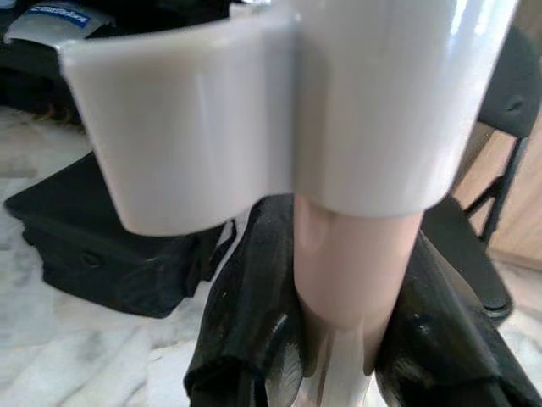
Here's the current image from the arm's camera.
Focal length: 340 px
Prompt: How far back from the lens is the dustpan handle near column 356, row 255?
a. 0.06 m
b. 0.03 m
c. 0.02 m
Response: a

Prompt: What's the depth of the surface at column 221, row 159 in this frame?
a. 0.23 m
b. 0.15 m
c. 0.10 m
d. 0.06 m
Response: d

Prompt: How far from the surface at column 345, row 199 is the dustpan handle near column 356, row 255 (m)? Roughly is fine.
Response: 0.01 m

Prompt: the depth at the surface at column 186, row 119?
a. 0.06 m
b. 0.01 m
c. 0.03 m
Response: a

